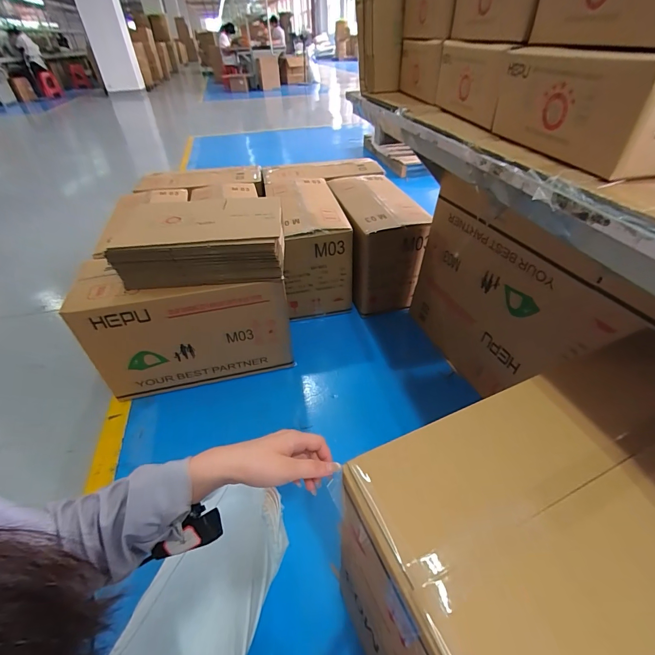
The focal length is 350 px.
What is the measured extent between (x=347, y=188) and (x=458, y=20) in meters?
0.73

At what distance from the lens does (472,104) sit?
0.65m

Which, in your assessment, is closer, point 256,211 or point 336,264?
point 256,211

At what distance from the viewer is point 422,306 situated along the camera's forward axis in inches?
52.69

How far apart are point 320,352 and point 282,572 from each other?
0.68 meters

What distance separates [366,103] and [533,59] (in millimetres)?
634

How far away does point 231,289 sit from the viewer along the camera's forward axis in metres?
0.96

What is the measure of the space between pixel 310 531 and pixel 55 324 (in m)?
1.51

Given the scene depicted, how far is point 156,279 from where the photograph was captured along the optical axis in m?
0.92

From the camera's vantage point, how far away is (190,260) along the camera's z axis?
89.1cm

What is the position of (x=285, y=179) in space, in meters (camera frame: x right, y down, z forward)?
(-0.194, -0.679, 1.588)

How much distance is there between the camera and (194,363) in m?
1.09

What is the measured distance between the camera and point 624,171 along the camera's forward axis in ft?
1.32

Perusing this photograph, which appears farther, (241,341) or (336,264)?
(336,264)

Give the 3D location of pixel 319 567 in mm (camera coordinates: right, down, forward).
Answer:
(-17, 528, 762)

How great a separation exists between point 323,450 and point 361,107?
3.418ft

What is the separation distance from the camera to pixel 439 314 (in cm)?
124.0

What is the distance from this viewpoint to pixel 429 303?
129.4 centimetres

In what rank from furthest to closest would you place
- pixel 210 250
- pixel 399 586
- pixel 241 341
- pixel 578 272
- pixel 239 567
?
pixel 241 341, pixel 210 250, pixel 578 272, pixel 239 567, pixel 399 586

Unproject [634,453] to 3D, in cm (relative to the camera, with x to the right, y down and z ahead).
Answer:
(35.9, 14.8, 40.4)

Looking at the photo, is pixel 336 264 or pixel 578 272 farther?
pixel 336 264

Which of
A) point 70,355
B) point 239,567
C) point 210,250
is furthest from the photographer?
point 70,355

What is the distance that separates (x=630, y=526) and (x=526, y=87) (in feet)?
1.90
